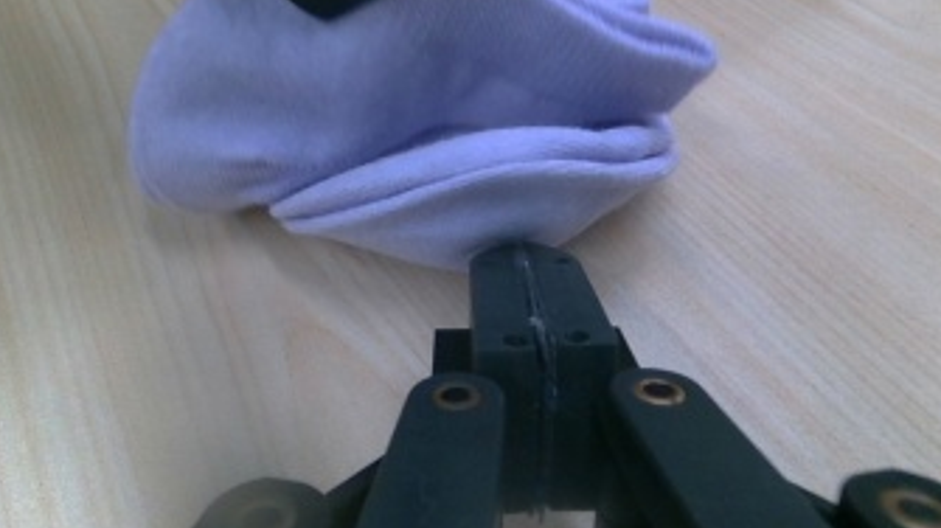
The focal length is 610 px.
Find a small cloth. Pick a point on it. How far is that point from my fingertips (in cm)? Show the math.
Where the fingertips would meet: at (513, 296), depth ~ 11.2 cm
Small cloth: at (433, 127), depth ~ 10.3 cm
Forward = object depth - fingertip depth = 10.3 - 11.2 = -0.9 cm
Right of the fingertips ~ -1.4 cm
Down from the fingertips ~ -2.9 cm
Total distance = sqrt(forward**2 + right**2 + down**2) = sqrt((-0.9)**2 + (-1.4)**2 + (-2.9)**2) = 3.3 cm
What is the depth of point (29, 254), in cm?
13.2
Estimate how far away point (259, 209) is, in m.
0.133
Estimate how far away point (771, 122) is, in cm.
13.6
